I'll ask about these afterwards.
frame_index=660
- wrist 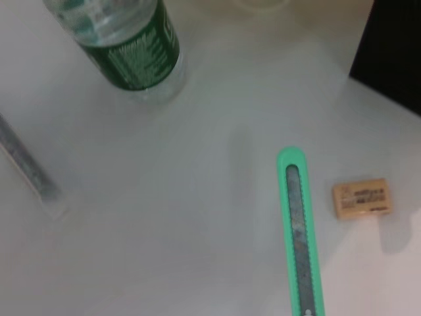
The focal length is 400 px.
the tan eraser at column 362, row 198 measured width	2 centimetres.
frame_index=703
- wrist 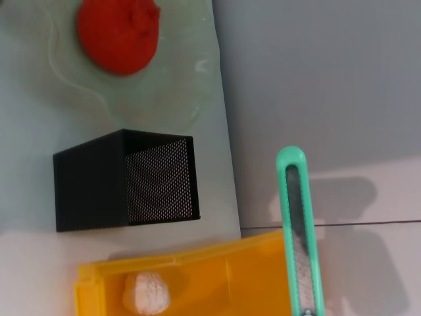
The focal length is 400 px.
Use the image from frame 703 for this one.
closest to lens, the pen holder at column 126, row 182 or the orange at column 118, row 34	The pen holder.
